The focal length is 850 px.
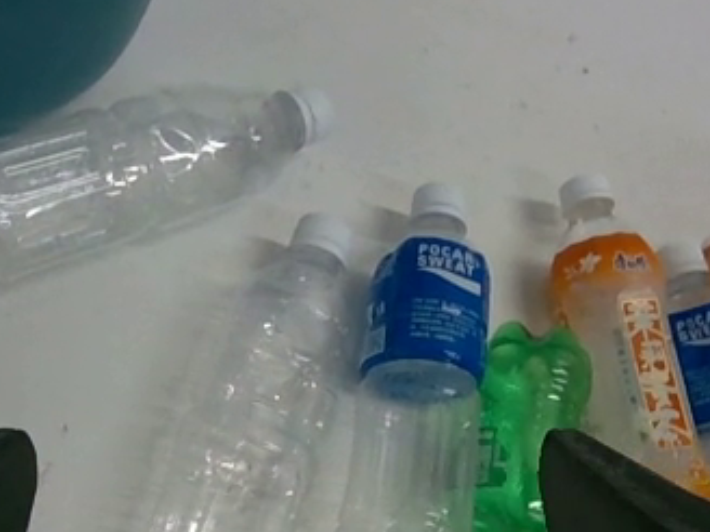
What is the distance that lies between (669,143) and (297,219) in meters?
0.295

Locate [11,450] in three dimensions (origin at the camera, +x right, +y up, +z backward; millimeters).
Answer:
(-58, -31, -138)

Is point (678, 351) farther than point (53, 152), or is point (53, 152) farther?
point (678, 351)

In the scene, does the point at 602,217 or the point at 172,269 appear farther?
the point at 602,217

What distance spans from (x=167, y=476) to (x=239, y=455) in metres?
0.036

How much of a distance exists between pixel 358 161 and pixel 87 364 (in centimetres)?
19.9

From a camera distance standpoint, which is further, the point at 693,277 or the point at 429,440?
the point at 693,277

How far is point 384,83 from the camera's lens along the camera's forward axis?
0.532 m

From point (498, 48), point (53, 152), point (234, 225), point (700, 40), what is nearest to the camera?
point (53, 152)

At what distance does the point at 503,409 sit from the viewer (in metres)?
0.423

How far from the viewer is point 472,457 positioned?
412mm

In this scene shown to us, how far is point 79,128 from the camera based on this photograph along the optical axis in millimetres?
401

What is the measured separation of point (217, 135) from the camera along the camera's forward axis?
0.432 m

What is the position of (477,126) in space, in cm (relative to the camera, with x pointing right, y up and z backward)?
(7.6, 8.6, -54.7)

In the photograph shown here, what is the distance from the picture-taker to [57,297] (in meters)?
0.398

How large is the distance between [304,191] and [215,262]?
0.071 m

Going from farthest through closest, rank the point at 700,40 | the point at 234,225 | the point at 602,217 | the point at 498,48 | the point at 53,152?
the point at 700,40 > the point at 498,48 > the point at 602,217 > the point at 234,225 > the point at 53,152

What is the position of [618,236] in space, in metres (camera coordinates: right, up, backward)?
(0.148, 0.015, -0.488)

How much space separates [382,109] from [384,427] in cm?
19.8

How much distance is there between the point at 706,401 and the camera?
1.578ft

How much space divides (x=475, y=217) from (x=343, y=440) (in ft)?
0.552

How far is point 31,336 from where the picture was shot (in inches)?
15.19

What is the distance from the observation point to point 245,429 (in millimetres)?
405
